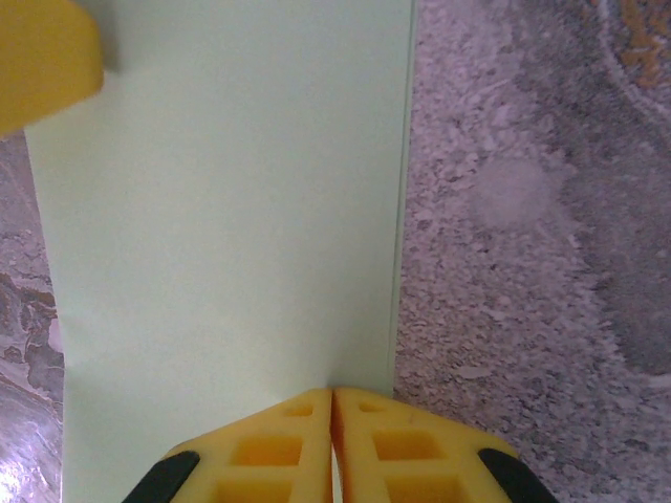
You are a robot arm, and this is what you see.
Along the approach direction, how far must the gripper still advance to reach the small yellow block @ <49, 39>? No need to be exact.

1 centimeter.

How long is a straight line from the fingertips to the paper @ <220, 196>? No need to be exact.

5 centimeters.

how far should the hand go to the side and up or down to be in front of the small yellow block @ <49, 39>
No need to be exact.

5 centimeters to the left; 8 centimeters up.

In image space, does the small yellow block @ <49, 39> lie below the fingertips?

No.

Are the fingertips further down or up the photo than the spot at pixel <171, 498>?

In the photo, the fingertips appear further up.

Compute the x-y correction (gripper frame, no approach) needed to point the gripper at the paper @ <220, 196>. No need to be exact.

The gripper should go 3 centimeters to the left and 5 centimeters up.

